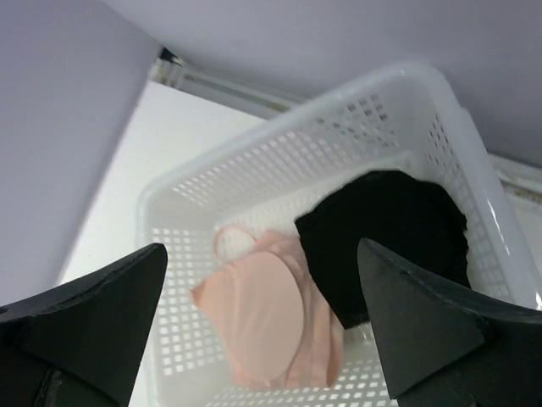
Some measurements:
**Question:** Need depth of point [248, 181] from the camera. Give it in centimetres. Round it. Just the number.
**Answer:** 38

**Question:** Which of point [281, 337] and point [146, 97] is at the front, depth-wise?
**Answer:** point [281, 337]

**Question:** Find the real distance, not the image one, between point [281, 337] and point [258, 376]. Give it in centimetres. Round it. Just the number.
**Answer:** 5

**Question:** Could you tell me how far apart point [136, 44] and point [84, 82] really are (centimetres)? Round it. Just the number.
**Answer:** 11

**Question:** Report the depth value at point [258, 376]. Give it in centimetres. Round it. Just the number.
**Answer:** 33

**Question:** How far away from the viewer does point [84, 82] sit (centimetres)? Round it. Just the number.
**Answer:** 53

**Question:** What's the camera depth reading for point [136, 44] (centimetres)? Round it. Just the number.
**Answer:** 57

